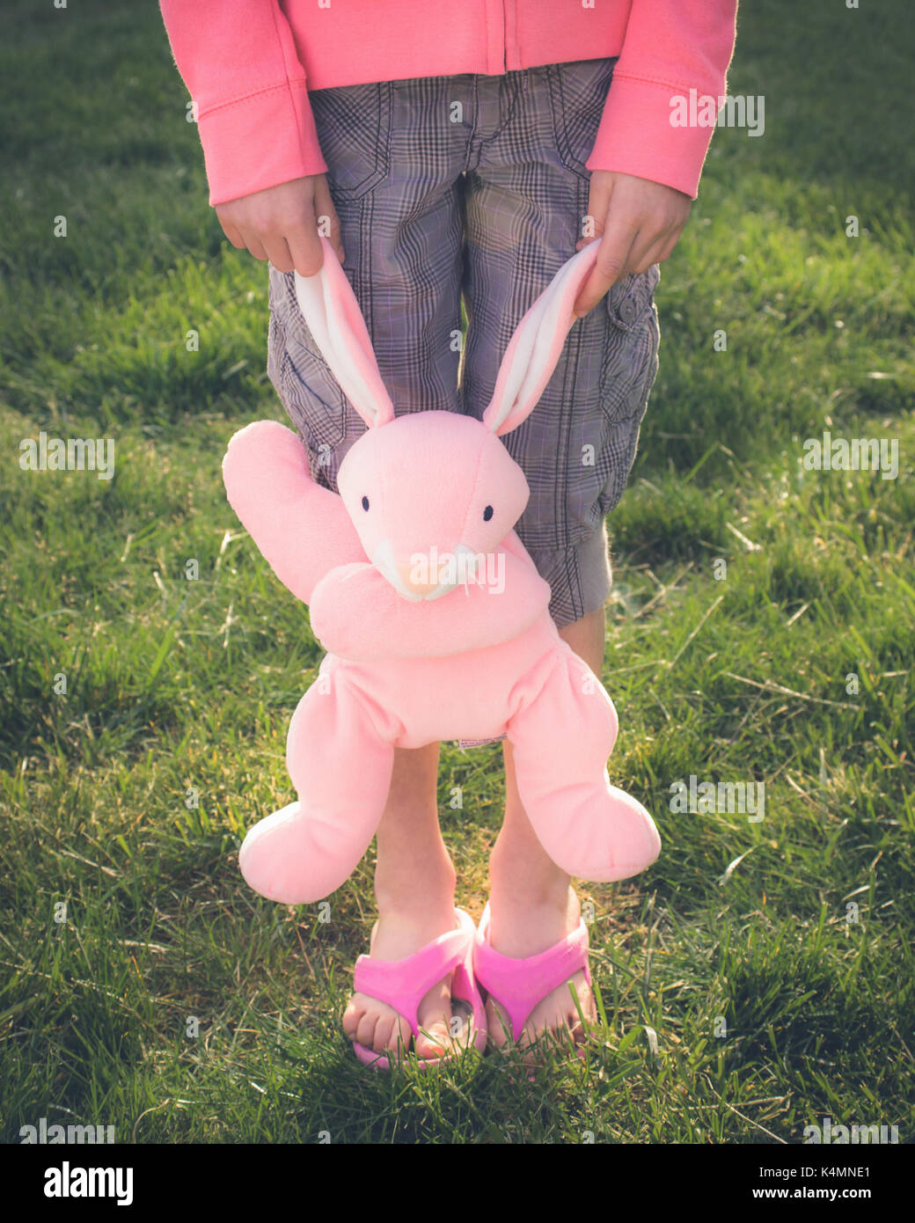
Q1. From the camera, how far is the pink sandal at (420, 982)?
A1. 1.41 m.

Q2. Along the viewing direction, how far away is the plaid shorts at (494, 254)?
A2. 1.29 m.

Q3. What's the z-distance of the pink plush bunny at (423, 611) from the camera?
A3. 1.19 m.

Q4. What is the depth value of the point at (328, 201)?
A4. 1.23 m.

